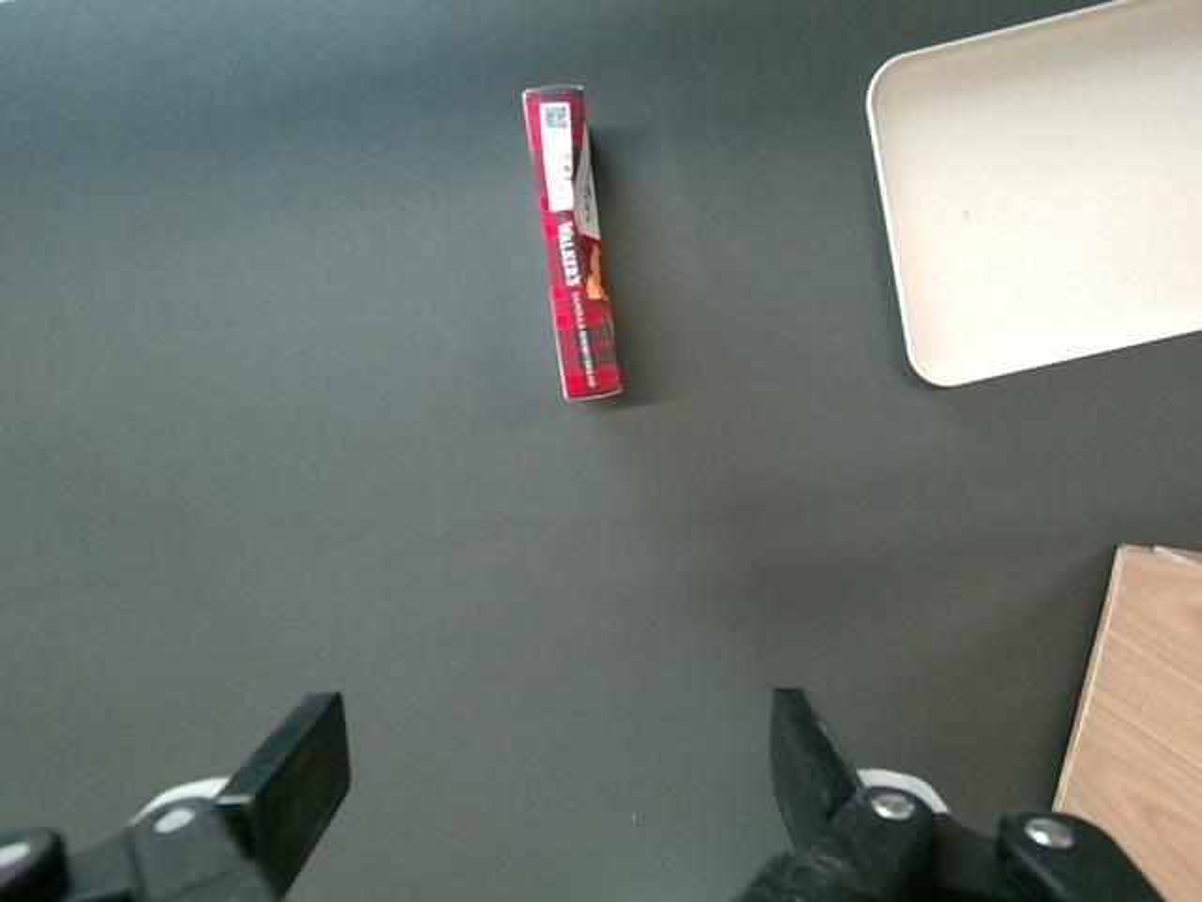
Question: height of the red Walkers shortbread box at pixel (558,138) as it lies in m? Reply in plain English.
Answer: As it sits, the red Walkers shortbread box at pixel (558,138) is 0.097 m tall.

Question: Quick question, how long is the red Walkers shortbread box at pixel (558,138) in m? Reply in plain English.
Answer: In real life, the red Walkers shortbread box at pixel (558,138) is about 0.218 m long.

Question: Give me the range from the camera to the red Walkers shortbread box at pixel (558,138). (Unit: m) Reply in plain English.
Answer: From where the picture was taken, the red Walkers shortbread box at pixel (558,138) is about 0.495 m away.

